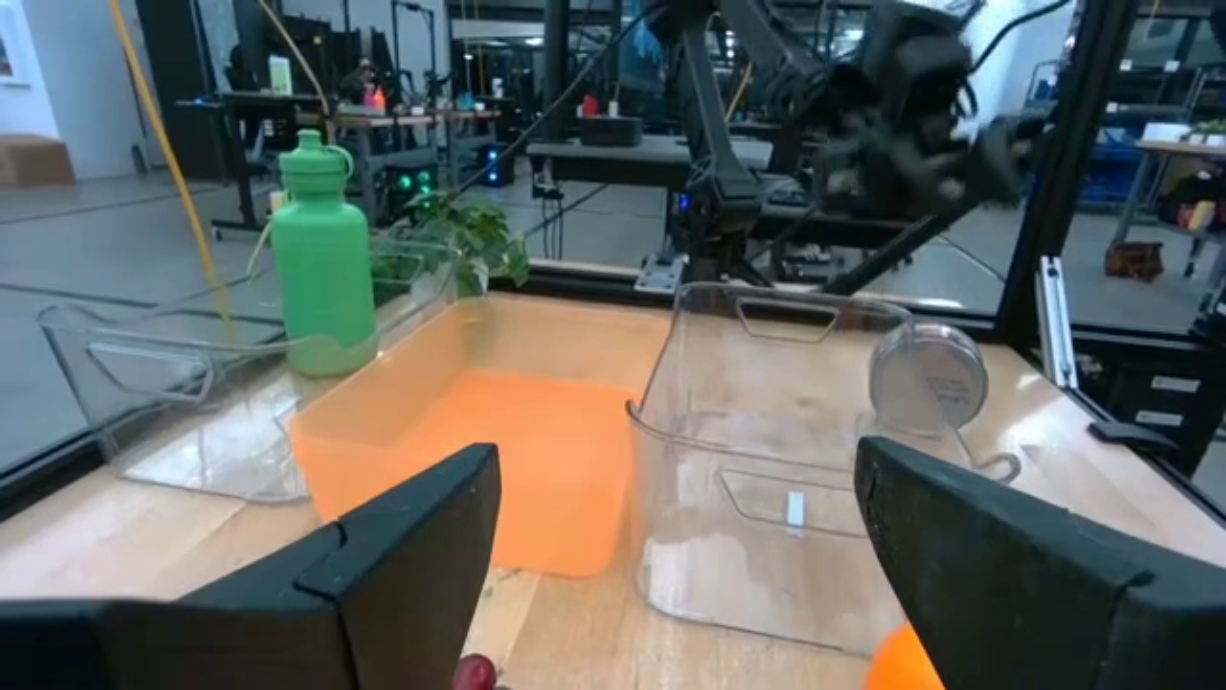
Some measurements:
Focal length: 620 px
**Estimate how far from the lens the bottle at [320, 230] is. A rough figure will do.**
19 inches.

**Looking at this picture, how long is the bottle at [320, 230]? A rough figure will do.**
8 inches.

